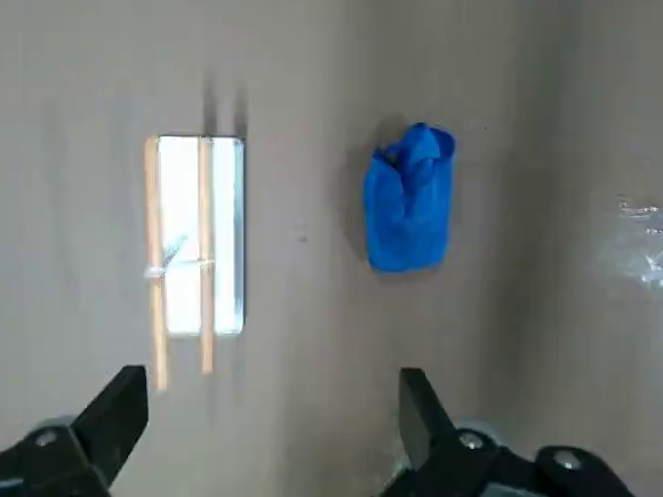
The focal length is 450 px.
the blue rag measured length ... 17.1cm
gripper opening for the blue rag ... 9.8cm
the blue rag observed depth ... 50.4cm
